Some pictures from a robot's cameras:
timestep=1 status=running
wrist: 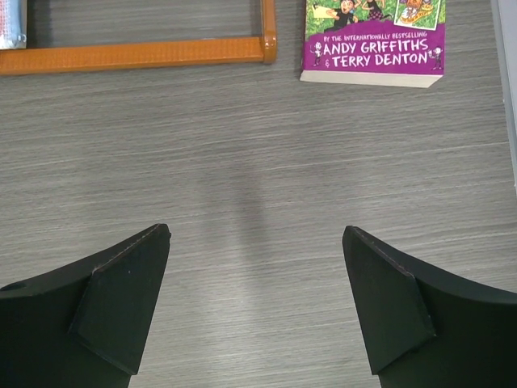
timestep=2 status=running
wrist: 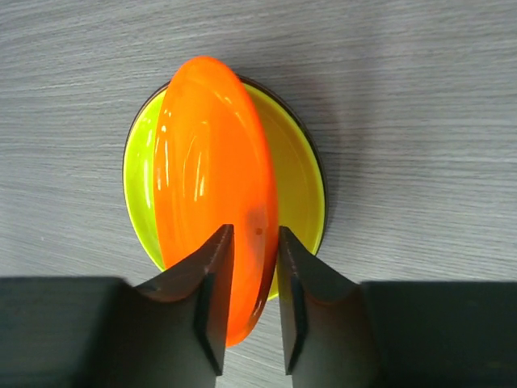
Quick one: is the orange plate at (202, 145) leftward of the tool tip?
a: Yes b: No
a
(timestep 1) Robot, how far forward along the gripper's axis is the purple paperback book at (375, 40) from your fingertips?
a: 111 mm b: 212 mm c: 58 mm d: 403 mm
b
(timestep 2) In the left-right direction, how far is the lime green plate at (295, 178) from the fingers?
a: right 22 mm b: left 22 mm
a
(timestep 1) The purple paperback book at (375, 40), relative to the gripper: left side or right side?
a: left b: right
b
